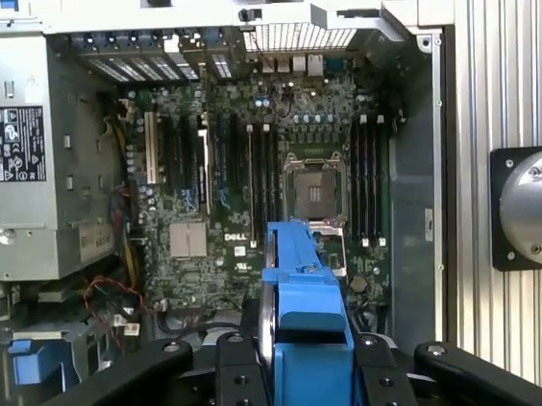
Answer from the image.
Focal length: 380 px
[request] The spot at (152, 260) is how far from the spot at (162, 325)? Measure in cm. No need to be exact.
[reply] About 9 cm
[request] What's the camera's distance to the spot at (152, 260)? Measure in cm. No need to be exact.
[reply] About 47 cm
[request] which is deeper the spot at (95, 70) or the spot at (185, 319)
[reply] The spot at (185, 319)
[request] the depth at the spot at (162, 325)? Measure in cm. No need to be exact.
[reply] About 48 cm
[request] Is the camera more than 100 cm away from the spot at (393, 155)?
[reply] Nope
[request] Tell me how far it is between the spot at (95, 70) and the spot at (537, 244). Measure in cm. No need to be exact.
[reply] About 54 cm
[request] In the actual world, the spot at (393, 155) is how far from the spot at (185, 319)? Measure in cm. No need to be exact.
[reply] About 33 cm
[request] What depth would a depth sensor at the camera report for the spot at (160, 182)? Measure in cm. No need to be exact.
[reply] About 46 cm
